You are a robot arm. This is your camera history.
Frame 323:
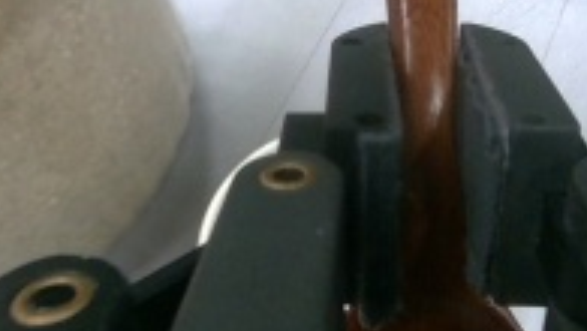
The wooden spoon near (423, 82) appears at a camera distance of 0.096m.
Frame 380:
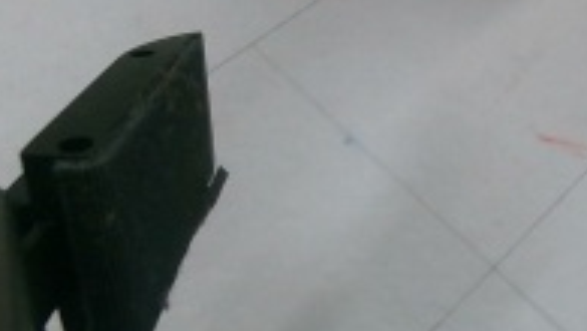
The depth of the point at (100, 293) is 0.083m.
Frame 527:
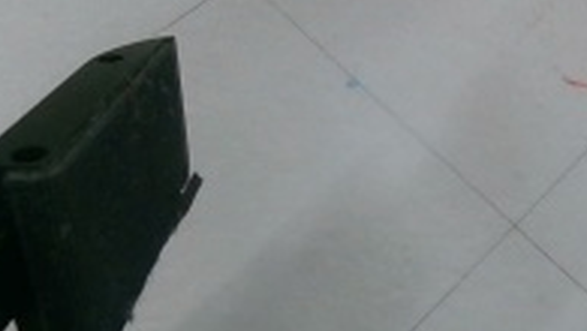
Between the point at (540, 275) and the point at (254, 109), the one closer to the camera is the point at (540, 275).
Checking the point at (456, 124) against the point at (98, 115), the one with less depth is the point at (98, 115).
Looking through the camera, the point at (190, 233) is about 0.141m away.
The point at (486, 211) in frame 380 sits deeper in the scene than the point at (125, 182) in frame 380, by 0.079m.
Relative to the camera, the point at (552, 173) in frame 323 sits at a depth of 0.078m.
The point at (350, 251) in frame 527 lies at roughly 0.137m from the camera.
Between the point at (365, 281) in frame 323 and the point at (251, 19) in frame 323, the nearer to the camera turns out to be the point at (365, 281) in frame 323.
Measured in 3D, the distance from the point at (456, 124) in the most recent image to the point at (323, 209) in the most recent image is 0.037m.
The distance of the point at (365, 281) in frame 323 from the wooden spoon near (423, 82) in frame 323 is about 0.031m.
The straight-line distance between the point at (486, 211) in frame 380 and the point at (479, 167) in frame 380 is 0.013m.
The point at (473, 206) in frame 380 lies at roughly 0.163m from the camera.
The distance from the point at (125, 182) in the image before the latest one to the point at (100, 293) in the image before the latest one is 0.014m.
